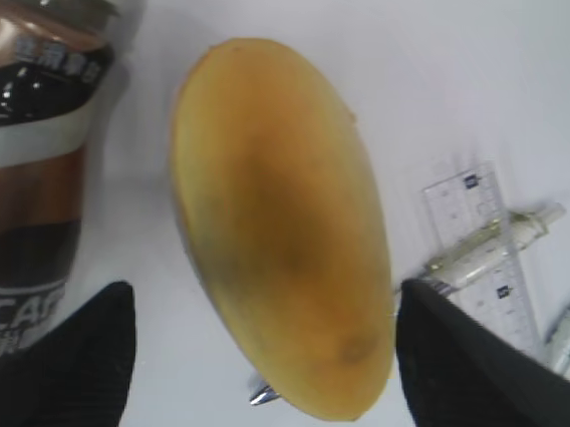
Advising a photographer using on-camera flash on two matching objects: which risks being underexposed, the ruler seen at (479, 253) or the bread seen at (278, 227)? The ruler.
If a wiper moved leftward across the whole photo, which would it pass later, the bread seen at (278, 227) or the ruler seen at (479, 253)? The bread.
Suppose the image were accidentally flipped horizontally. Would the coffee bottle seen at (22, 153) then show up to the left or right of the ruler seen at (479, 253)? Right.
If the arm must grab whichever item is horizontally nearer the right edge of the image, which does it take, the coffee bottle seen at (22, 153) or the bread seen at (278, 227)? The bread.
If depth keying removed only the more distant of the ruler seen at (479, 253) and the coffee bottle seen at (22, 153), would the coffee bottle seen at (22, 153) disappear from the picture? No.
